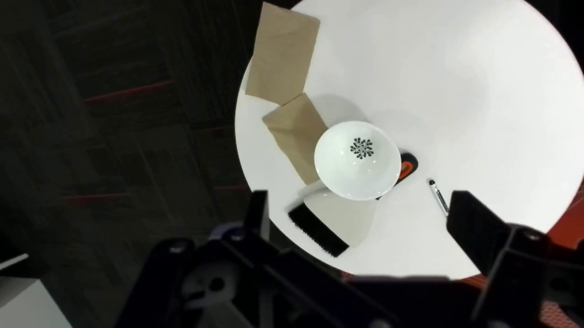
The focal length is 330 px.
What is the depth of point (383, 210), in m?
0.656
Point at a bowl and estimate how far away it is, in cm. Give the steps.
Position in the image: (357, 158)
Edge pixels: (314, 160), (400, 160)
Apparent size = 400 - 314 = 86 px
Physical size ≈ 14.2 cm
Distance from the camera = focal length × physical size / apparent size = 330 × 14.2 / 86 = 54.5 cm
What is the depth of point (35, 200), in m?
2.241
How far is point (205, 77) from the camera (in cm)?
144.1
